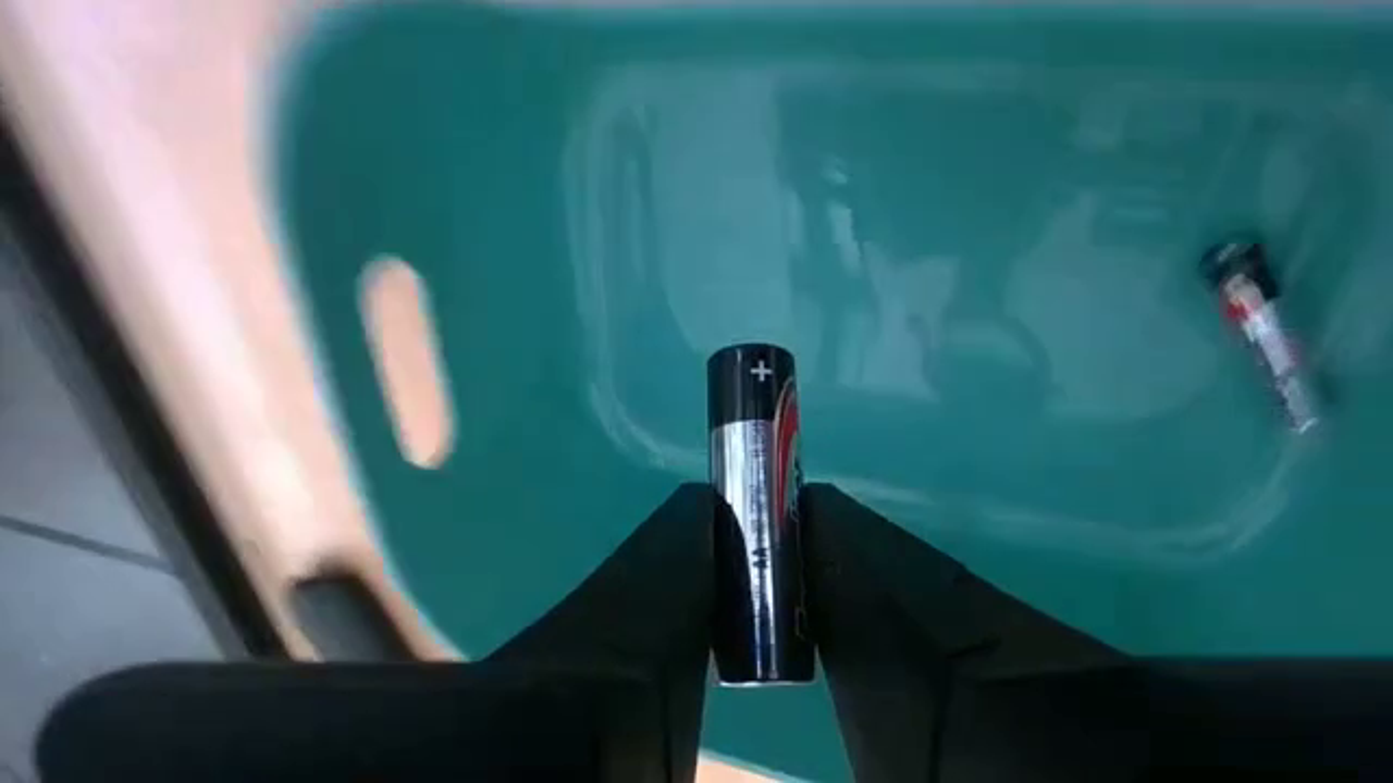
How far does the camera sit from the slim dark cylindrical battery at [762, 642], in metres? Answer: 0.088 m
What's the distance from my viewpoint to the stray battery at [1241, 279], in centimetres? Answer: 14.2 cm
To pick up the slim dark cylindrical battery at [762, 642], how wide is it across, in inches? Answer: 0.4 in
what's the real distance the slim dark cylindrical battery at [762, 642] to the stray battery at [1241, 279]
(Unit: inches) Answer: 5.0 in
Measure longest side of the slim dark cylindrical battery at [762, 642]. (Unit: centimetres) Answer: 4.3 cm
